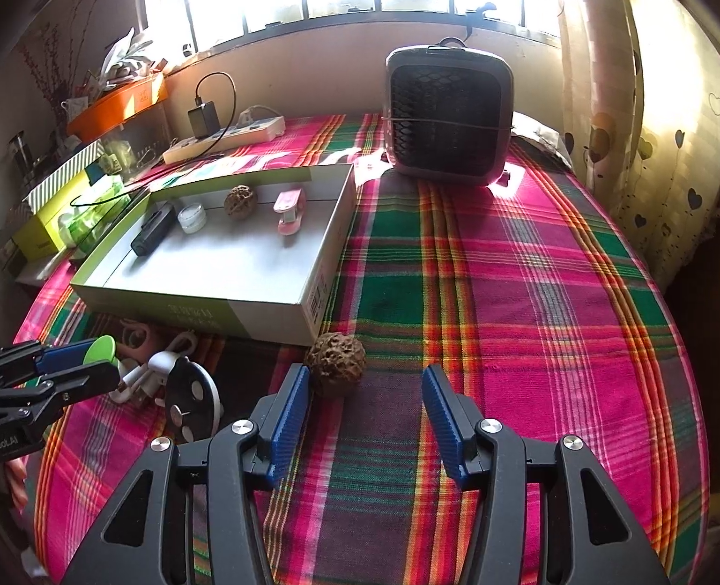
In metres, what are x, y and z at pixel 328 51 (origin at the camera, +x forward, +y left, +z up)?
(0.408, 0.062, 0.463)

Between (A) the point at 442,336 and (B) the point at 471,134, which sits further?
(B) the point at 471,134

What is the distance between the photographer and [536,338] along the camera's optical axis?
0.455 ft

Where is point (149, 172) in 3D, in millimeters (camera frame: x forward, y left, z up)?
(447, 443, 255)

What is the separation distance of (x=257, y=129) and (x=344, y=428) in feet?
1.465

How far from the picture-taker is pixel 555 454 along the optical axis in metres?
0.060

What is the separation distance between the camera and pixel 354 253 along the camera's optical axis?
19.6 cm

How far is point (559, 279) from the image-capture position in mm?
165

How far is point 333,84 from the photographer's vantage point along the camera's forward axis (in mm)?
459

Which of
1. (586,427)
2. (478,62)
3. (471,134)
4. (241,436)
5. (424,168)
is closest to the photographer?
(241,436)

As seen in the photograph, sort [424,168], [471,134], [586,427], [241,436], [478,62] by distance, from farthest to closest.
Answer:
1. [424,168]
2. [471,134]
3. [478,62]
4. [586,427]
5. [241,436]

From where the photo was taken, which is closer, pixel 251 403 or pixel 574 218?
pixel 251 403

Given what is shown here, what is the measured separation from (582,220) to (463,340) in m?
0.201

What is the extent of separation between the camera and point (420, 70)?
0.591 feet

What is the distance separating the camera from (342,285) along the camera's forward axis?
0.176 meters

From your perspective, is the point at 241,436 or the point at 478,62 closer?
the point at 241,436

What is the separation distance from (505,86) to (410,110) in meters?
0.085

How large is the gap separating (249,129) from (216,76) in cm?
25.5

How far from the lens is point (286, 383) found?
10.1 centimetres

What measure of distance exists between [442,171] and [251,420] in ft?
0.800

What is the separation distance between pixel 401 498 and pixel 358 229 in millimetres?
178

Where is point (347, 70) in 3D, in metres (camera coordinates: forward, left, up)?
(0.432, 0.025, 0.428)

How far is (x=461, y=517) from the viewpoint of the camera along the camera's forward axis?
3.39 inches
